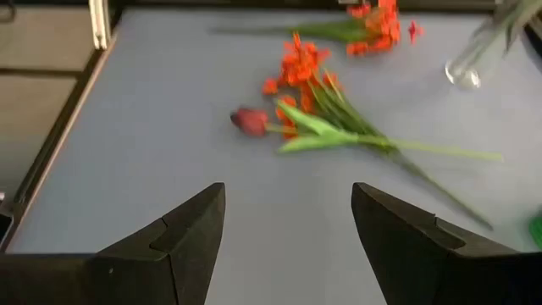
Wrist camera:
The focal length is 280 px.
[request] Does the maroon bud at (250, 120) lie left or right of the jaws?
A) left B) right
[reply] A)
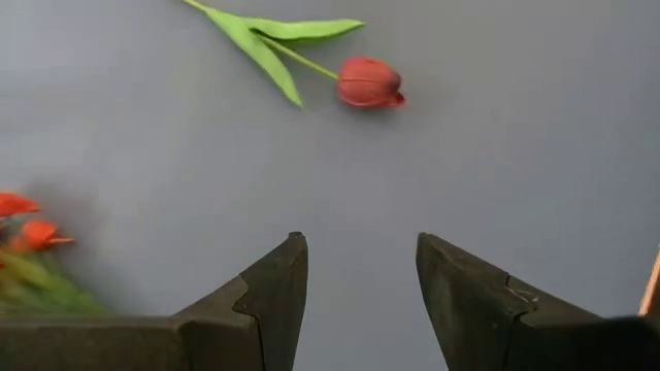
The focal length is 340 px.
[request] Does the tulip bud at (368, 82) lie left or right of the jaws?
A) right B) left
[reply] A)
